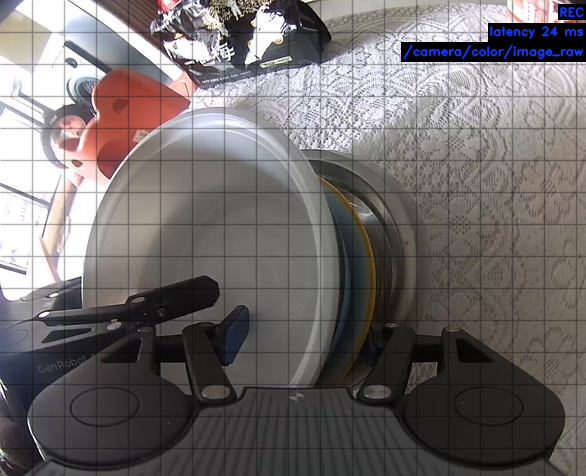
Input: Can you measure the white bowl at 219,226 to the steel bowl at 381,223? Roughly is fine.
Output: 9 cm
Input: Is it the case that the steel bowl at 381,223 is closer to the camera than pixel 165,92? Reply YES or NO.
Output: YES
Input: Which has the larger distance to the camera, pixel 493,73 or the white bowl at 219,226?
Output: pixel 493,73
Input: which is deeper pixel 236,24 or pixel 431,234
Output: pixel 236,24
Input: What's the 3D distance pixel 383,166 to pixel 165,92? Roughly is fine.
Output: 52 cm
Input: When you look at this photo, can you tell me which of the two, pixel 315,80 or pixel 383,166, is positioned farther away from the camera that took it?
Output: pixel 315,80
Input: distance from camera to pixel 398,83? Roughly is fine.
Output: 24 cm
